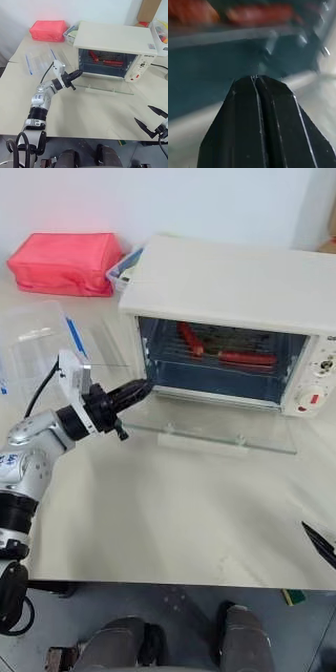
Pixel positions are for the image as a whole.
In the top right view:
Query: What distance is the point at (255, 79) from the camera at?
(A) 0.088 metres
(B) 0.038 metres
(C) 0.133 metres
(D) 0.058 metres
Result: (A)
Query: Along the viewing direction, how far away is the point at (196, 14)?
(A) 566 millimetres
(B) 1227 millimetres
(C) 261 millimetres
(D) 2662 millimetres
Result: (C)
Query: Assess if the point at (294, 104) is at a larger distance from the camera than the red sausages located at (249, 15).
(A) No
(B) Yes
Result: (A)
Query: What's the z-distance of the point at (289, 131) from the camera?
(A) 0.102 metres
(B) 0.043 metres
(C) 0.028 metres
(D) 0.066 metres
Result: (D)
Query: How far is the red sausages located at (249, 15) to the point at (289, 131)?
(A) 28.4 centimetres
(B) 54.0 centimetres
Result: (A)
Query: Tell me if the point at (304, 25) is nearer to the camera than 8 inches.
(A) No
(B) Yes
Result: (A)
